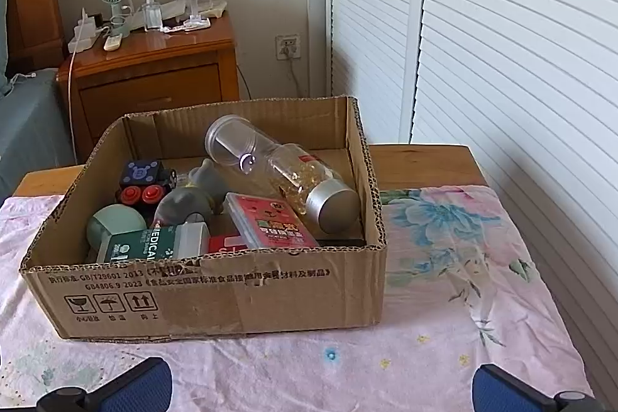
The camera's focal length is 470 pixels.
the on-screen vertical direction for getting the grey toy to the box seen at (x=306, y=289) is down
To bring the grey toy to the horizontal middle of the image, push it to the right.
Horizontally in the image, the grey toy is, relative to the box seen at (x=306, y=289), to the left.
